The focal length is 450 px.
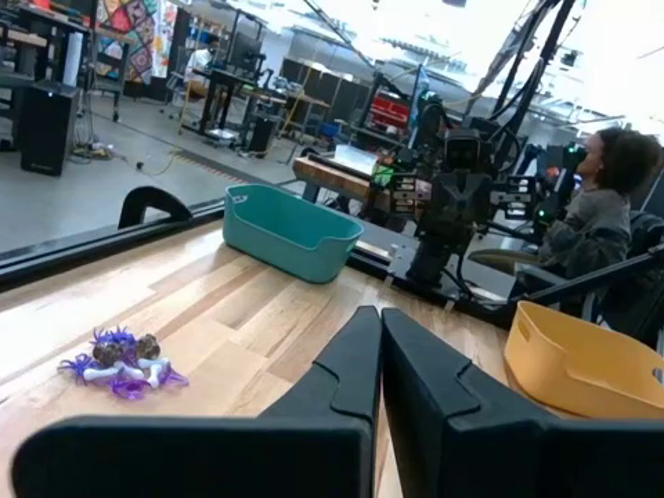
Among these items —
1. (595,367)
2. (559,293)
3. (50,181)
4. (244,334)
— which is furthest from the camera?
(50,181)

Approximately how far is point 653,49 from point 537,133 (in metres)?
1.28

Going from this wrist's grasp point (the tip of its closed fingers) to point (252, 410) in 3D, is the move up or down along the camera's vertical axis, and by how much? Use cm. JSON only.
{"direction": "down", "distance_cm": 11.2}

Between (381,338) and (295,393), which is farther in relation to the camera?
(381,338)

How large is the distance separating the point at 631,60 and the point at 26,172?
5442 mm

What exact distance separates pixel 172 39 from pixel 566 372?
19.213ft

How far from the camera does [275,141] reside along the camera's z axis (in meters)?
5.57

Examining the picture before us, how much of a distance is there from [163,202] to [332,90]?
4.70 metres

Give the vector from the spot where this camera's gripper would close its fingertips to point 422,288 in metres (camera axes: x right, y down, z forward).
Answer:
(0.137, 0.045, 0.628)

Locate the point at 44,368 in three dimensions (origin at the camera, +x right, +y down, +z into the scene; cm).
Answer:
(-21.4, 8.9, 33.5)

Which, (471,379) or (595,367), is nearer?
(471,379)

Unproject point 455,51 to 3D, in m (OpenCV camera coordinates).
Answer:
(1.259, -2.002, 4.514)

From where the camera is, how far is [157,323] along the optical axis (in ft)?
1.43

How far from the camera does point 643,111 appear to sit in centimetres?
445.2

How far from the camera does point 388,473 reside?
1.134 feet

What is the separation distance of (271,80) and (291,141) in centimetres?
72.9

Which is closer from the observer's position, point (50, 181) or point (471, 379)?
point (471, 379)

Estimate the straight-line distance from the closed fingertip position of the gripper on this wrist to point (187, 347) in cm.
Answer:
34.6

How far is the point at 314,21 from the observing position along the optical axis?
4842 mm

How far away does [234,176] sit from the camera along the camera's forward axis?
183.67 inches

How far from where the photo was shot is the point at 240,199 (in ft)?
2.38

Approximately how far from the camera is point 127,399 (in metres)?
0.33

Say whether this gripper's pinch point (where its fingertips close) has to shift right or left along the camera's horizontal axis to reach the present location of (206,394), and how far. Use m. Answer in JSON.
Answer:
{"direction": "left", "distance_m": 0.115}

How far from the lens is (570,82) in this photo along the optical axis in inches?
180.82

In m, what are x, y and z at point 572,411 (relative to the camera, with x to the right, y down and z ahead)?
(0.287, 0.195, 0.524)

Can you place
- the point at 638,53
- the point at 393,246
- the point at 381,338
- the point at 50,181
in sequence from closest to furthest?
the point at 381,338, the point at 393,246, the point at 50,181, the point at 638,53

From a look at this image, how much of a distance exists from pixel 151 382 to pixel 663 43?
5578mm
